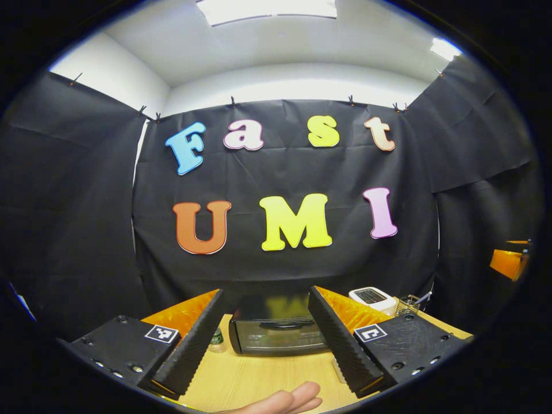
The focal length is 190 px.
| camera-to-spot at (271,213) distance | 85.2 centimetres. |
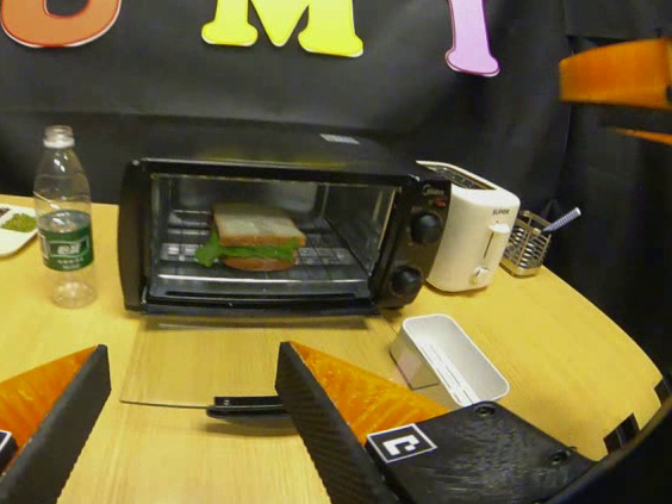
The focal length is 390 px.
| camera-to-spot at (79,141) distance | 56.7 centimetres. |
